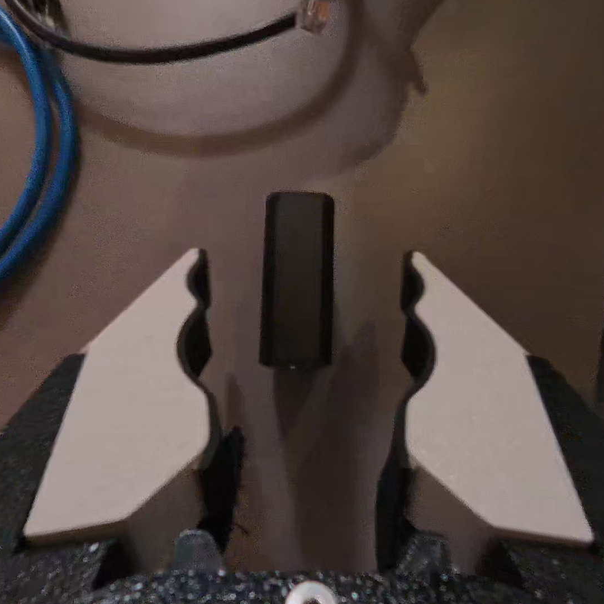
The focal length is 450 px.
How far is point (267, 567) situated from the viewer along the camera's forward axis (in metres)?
0.163

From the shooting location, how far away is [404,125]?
19.4cm

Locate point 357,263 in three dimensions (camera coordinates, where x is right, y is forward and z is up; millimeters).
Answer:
(23, 183, 16)

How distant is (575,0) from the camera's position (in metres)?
0.205

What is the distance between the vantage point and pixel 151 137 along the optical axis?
19.2 cm

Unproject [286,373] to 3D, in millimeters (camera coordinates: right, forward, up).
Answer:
(-6, 175, -27)

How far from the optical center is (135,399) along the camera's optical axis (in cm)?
8.1

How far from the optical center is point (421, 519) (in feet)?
0.241

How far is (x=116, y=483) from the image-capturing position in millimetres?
67

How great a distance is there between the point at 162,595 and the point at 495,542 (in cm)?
4.4

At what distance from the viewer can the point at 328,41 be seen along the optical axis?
0.658 ft

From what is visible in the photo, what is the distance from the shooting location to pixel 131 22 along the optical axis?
201 millimetres

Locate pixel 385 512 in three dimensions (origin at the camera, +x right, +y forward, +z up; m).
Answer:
(0.031, 0.166, -0.077)
